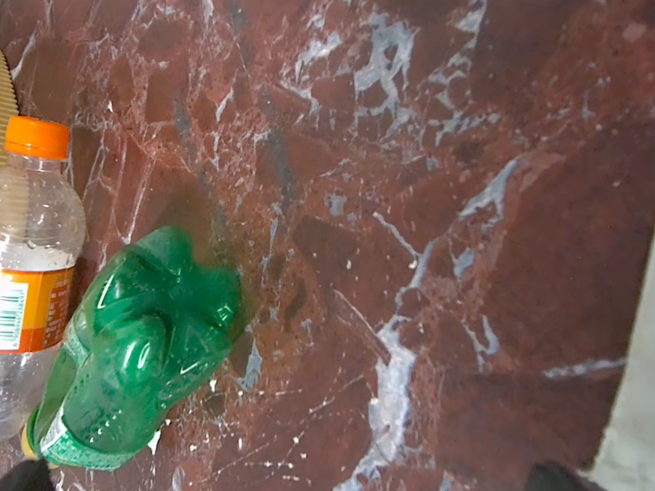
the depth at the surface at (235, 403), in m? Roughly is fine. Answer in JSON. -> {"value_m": 0.20}
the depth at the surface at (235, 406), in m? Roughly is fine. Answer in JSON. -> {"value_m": 0.20}
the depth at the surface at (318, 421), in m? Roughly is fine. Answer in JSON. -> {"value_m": 0.18}
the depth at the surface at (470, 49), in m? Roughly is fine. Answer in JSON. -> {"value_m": 0.15}
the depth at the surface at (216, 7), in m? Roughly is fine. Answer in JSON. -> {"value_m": 0.22}
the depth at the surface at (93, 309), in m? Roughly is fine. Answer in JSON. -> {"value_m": 0.17}
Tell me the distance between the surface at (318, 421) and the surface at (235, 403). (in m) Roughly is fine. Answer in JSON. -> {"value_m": 0.04}
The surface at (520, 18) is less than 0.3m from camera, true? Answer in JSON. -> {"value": true}
